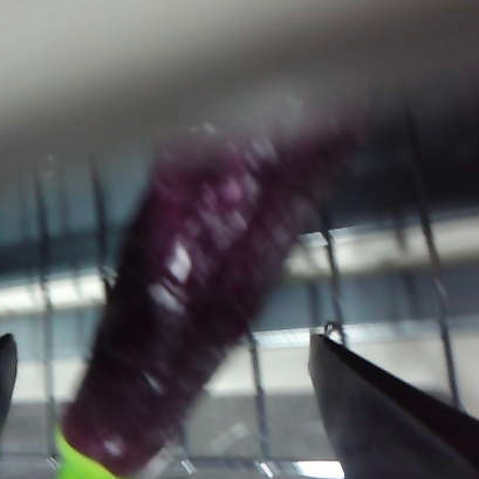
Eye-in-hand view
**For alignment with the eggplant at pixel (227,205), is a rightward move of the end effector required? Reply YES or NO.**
YES.

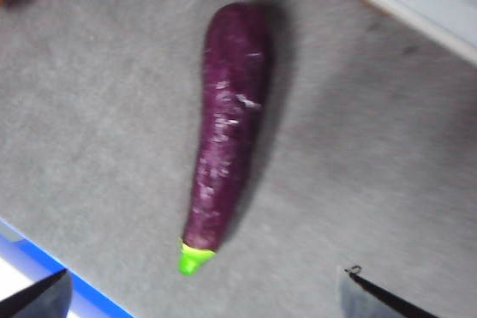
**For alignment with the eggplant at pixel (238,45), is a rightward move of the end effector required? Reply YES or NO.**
YES.

